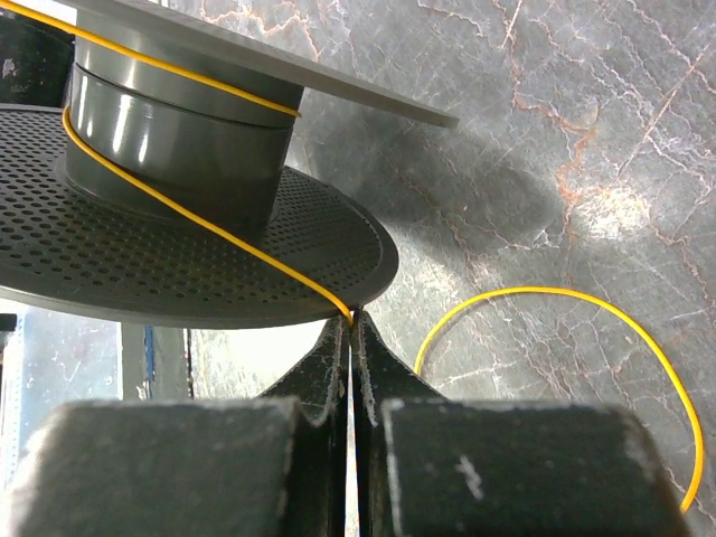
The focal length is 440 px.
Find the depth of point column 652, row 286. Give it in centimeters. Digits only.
15.5
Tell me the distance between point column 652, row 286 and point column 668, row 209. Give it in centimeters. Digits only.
2.8
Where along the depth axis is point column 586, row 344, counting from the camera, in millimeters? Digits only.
166
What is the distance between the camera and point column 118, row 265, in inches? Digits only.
4.6
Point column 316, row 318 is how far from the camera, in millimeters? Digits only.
130
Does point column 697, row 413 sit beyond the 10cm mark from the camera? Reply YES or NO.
YES.
